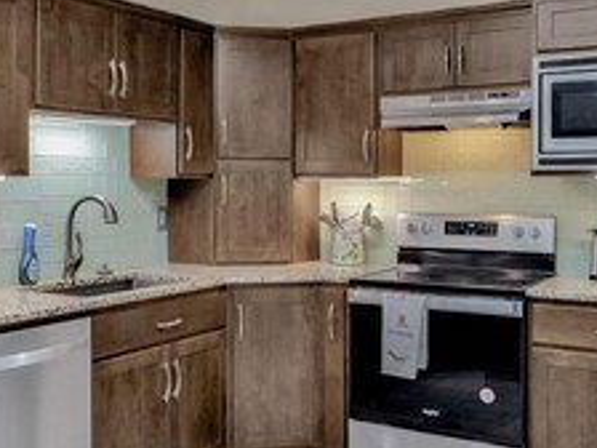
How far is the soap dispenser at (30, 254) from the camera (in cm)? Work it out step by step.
Edge pixels: (28, 223), (28, 285)
True size ≈ 27.5 cm
Size in pixels = 285 − 223 = 62 px
Focal length ≈ 810 px
Distance = focal length × true size / size in pixels = 810 × 27.5 / 62 = 359.3 cm
